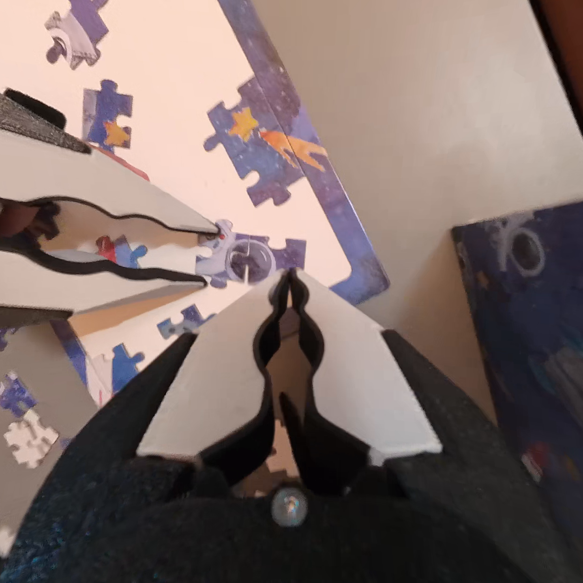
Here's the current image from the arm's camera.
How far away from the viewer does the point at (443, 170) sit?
Around 0.149 meters
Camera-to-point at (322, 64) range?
Around 0.154 meters
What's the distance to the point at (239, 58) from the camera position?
Around 0.163 meters
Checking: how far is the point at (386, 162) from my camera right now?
Around 0.154 meters
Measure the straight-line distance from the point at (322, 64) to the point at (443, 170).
Around 0.076 meters
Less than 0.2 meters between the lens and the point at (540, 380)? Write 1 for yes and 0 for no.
1
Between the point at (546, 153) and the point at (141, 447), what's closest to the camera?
The point at (141, 447)
